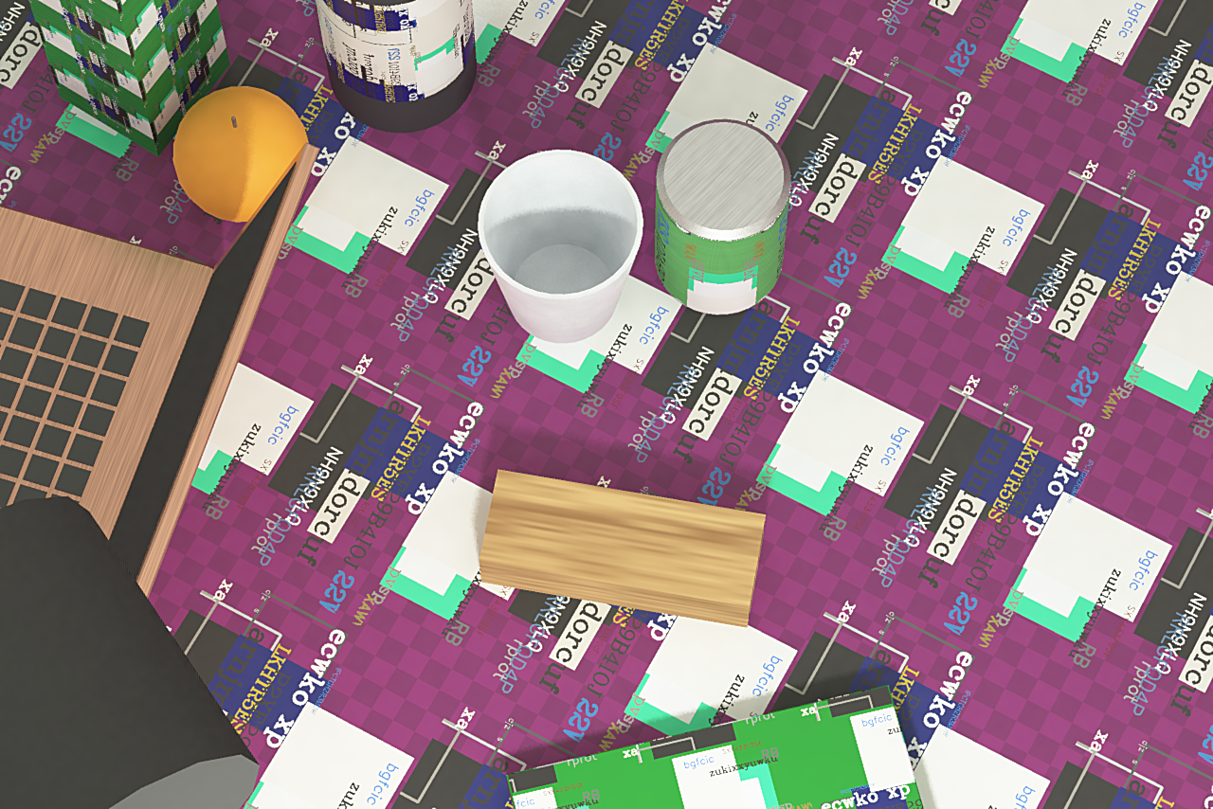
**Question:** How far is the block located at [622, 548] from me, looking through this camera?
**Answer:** The block located at [622, 548] sits about 1.92 meters away.

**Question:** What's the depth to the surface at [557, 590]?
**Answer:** The surface at [557, 590] sits about 1.95 meters away.

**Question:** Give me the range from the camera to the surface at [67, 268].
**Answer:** The camera is 2.02 meters from the surface at [67, 268].

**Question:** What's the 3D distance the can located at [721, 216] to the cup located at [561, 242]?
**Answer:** It comes to 0.14 meters.

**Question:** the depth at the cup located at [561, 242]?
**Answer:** I'd estimate 2.03 meters.

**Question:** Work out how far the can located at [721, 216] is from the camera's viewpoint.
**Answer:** That's 1.92 meters.

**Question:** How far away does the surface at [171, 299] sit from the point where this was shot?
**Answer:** The depth is 2.01 meters.

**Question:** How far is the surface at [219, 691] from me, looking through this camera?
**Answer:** Maybe 1.93 meters.

